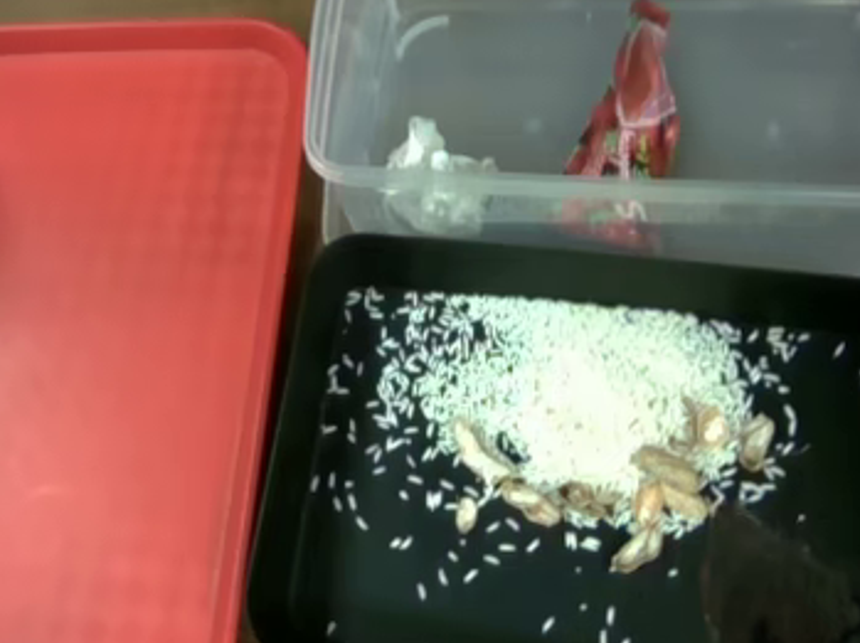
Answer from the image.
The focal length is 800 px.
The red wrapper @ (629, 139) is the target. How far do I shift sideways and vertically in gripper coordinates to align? right by 15.4cm and down by 4.6cm
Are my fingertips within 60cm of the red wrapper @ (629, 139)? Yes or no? yes
